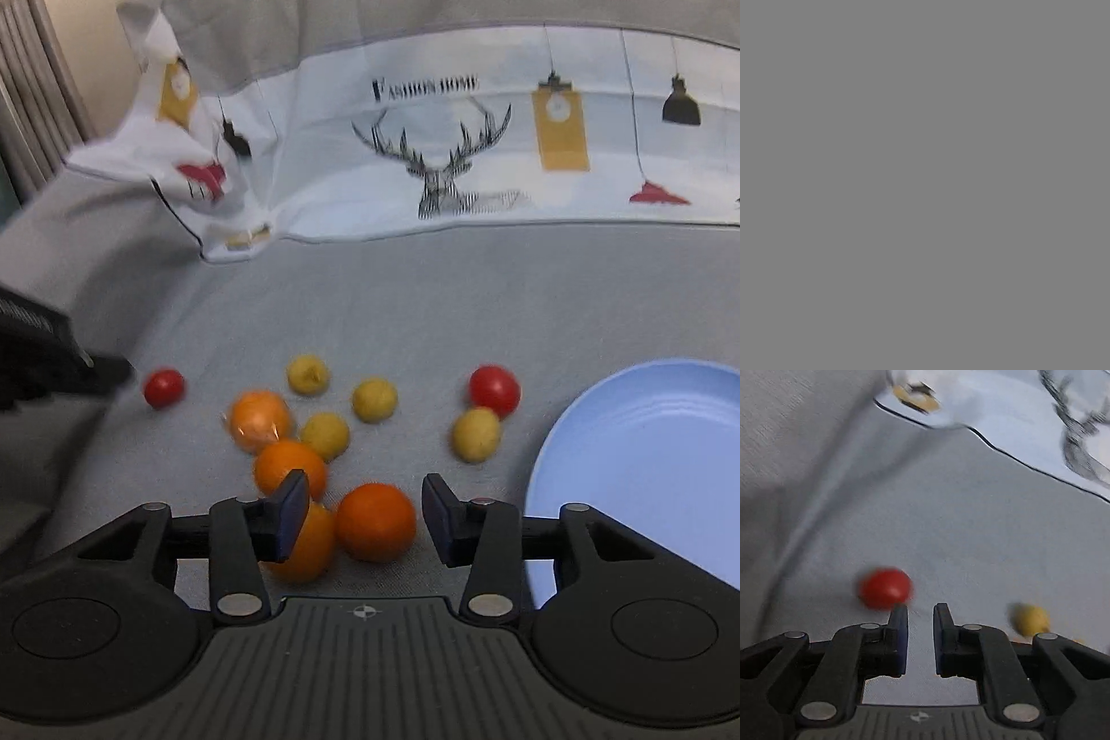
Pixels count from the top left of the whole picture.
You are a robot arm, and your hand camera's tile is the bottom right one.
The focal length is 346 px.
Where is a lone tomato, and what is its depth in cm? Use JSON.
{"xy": [885, 588], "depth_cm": 22.0}
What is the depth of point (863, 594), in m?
0.22
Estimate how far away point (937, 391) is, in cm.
41.0
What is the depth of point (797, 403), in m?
0.14
